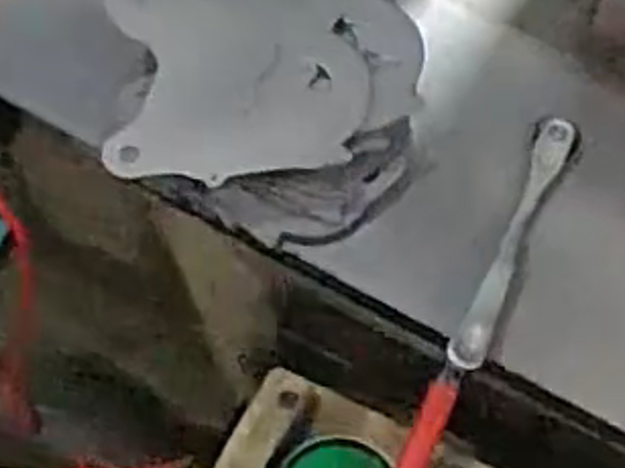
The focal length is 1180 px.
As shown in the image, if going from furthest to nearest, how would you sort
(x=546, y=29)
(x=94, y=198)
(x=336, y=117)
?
1. (x=94, y=198)
2. (x=546, y=29)
3. (x=336, y=117)

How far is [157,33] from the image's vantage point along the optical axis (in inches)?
25.42

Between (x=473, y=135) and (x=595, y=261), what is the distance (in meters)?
0.108

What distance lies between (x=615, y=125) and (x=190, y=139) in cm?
27.6

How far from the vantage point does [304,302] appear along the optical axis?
98.7 centimetres

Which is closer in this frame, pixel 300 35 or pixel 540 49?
pixel 300 35

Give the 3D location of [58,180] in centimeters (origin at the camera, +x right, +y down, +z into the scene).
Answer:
(-20.8, -4.4, 97.5)

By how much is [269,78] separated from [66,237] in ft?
1.451

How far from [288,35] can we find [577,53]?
0.194m

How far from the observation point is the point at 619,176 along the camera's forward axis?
723 mm

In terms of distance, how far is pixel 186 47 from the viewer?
0.647 meters

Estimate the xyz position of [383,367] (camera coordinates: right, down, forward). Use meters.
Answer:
(0.061, 0.113, 1.009)

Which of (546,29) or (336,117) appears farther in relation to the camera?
(546,29)

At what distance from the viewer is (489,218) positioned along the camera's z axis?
2.452ft

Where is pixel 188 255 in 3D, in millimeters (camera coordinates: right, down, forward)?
(-103, 18, 989)

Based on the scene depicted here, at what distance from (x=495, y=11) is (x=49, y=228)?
1.563ft

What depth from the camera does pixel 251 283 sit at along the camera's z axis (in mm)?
993

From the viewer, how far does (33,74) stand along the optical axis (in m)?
0.672

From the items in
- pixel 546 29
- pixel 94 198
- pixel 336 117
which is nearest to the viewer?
pixel 336 117

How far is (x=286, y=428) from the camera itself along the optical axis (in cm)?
70.8

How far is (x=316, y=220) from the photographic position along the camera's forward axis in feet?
2.119

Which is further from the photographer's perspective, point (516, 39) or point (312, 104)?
point (516, 39)

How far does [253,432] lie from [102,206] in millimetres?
345
